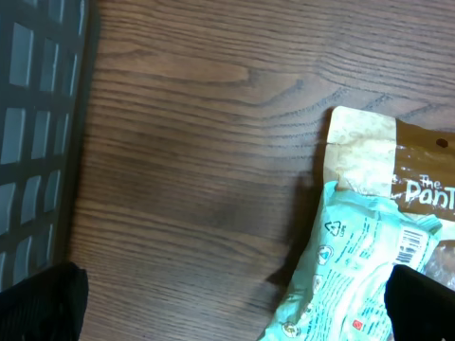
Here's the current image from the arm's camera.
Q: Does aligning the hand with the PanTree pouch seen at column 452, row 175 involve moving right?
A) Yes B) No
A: A
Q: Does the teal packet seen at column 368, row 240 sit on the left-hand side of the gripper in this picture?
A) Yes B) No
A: B
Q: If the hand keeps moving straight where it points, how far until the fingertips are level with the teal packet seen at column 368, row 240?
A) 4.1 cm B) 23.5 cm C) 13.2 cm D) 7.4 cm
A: D
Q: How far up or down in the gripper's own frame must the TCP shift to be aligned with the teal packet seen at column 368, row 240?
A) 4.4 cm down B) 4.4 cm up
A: A
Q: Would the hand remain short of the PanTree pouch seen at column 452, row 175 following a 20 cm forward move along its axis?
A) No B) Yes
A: A
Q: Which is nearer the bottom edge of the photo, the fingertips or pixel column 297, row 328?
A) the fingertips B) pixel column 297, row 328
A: B
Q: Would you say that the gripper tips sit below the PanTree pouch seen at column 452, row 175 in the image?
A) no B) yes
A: B
